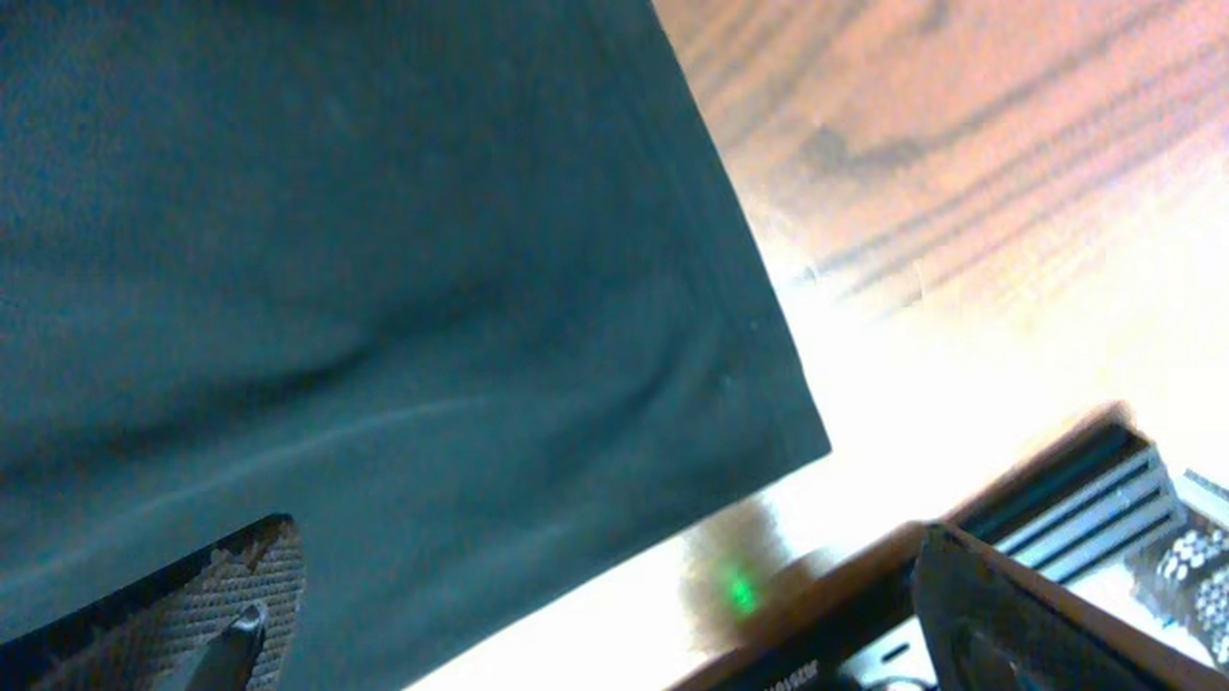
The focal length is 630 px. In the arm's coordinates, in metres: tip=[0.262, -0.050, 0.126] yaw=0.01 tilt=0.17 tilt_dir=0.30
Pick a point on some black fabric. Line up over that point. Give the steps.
Black fabric: at (390, 313)
Spot straight below the gripper: (546, 299)
Error right in the image ≈ -0.053 m
Error up in the image ≈ -0.002 m
Image right, in the arm's axes = (cos(yaw), sin(yaw)) = (cos(0.01), sin(0.01)) = (1.000, 0.010)
Image up, in the arm's axes = (-sin(yaw), cos(yaw)) = (-0.010, 1.000)
Move = error right × image right + error up × image up = -0.053 × (1.000, 0.010) + (-0.002) × (-0.010, 1.000) = (-0.053, -0.003) m
New position = tip + move = (0.262, -0.050) + (-0.053, -0.003) = (0.209, -0.053) m
Length of the move = √((-0.053)² + (-0.003)²) = 0.053 m
Already lined up (within 0.02 m)? 0.053 ≥ 0.02, so no
